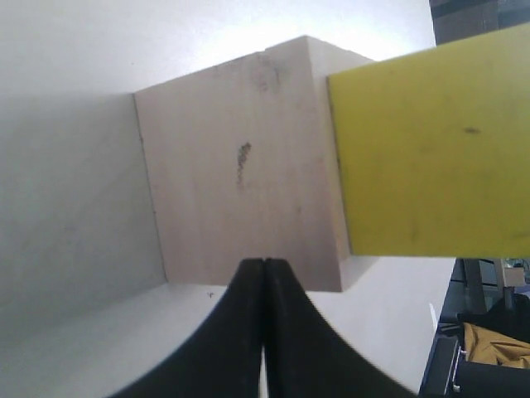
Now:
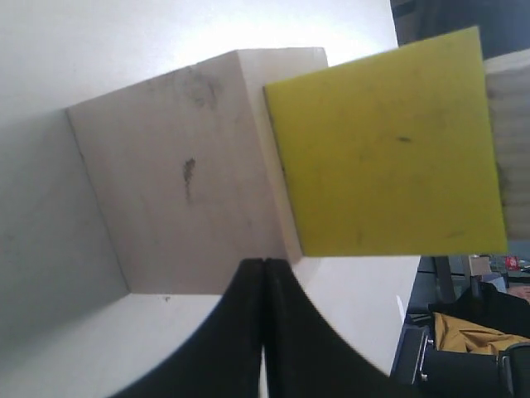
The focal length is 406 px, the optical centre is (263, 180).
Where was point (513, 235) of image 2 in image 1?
out of view
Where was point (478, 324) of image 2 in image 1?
[510, 337]
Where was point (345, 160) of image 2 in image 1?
[406, 151]
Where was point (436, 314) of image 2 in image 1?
[465, 324]
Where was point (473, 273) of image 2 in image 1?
[506, 284]
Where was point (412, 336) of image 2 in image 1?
[444, 345]
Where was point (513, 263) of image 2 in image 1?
out of view
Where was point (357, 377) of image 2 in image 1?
on the gripper
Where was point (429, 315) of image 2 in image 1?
[458, 325]
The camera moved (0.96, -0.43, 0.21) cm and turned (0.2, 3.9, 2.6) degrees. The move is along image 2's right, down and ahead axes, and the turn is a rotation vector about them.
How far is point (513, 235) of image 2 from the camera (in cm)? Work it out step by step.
Same point in image 1: out of view, so can't triangulate
Depth ~ 12.2 cm
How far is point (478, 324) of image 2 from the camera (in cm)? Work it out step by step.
Same point in image 1: (510, 337)
Lens distortion: small
Without the rotation = (510, 337) rotated by (-0.2, -3.9, -2.6) degrees = (480, 322)
Shift in x = 480 - 478 = 2 px, too small to triangulate
Depth ~ 139.4 cm
